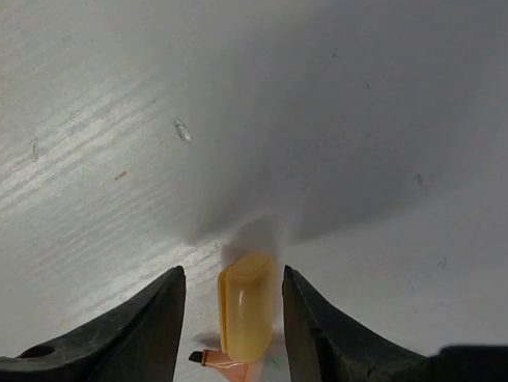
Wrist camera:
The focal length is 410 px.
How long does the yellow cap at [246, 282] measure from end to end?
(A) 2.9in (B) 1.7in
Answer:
B
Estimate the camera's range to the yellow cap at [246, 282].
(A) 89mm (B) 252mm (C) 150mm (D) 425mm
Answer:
C
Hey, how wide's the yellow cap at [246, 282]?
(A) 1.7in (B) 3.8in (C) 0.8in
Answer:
C
